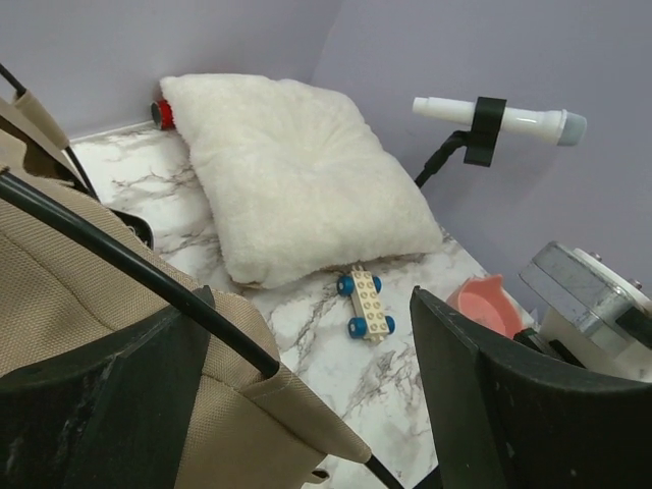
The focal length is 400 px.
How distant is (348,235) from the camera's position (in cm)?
50.2

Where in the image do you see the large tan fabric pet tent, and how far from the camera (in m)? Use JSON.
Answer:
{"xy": [92, 296], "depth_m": 0.137}

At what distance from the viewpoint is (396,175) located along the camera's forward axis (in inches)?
23.43

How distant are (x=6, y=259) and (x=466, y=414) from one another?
5.40 inches

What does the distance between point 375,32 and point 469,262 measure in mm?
463

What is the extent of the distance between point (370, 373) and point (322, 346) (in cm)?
7.3

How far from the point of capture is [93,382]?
7.5cm

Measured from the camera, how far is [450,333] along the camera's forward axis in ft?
0.34

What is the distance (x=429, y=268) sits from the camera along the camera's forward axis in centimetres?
68.8

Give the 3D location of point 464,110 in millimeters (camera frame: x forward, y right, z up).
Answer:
(565, 192, 198)

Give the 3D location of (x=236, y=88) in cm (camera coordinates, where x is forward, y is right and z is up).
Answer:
(57.0, -13.2, 23.1)

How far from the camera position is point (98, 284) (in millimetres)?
138

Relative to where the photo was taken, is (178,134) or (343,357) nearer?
(343,357)

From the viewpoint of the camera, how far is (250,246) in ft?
1.48

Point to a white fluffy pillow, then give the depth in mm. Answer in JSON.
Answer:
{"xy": [305, 172], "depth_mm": 529}

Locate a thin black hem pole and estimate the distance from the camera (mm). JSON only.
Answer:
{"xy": [133, 268], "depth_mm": 110}

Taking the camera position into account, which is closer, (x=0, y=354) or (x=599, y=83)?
(x=0, y=354)

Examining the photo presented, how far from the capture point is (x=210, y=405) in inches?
5.54

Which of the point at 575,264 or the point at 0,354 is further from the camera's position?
the point at 575,264

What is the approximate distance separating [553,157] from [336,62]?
45.6cm
